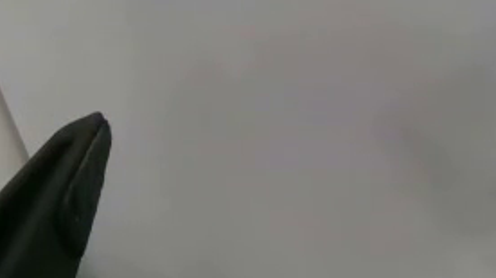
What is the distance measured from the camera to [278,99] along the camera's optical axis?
24.8 cm

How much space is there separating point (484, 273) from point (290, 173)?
0.315 ft

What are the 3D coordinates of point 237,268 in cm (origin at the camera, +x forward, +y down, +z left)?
(35.7, 7.9, 0.6)

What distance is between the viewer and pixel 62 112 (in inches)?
14.34

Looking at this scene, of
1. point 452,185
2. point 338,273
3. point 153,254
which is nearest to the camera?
point 452,185

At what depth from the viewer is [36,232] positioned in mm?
91

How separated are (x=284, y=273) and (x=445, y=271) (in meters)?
0.102

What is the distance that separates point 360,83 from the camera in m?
0.217

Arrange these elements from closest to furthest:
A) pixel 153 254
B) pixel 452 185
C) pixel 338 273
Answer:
pixel 452 185
pixel 338 273
pixel 153 254

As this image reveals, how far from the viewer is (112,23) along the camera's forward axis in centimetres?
28.1

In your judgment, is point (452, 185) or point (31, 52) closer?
point (452, 185)

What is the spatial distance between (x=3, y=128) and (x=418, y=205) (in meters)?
0.328

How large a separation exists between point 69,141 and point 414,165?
151mm

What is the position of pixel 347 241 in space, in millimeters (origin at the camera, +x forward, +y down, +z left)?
(280, 50, -48)

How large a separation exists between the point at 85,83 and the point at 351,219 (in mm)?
163

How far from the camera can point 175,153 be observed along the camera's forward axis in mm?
318

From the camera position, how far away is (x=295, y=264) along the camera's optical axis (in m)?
0.318

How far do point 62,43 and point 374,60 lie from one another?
181 mm

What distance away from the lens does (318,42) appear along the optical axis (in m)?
0.216

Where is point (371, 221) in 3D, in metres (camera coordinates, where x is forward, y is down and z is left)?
(0.261, 0.038, -0.055)

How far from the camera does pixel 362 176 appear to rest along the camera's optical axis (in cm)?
24.7

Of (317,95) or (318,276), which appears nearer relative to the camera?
(317,95)
